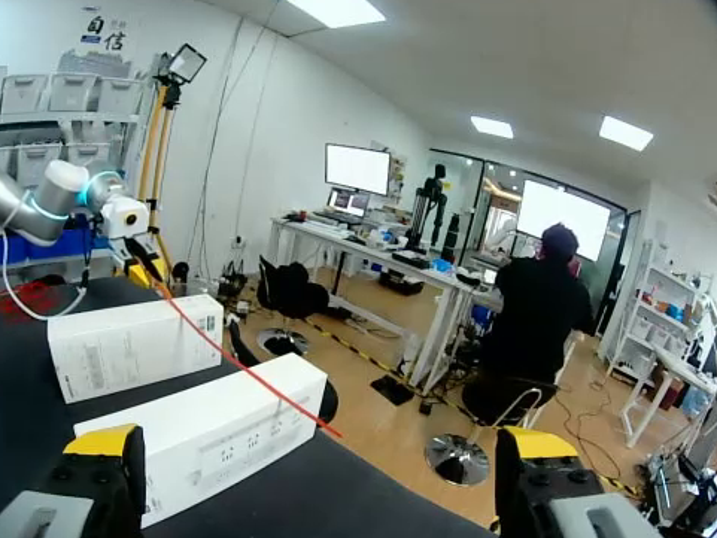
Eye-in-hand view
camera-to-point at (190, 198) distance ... 8 ft
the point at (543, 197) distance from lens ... 6 ft
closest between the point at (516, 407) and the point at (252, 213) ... the point at (516, 407)
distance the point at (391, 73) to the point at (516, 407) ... 12 ft
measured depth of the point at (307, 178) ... 12 ft
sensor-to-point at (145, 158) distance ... 5 ft
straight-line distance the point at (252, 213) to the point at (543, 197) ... 8 ft
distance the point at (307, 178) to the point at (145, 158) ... 7 ft
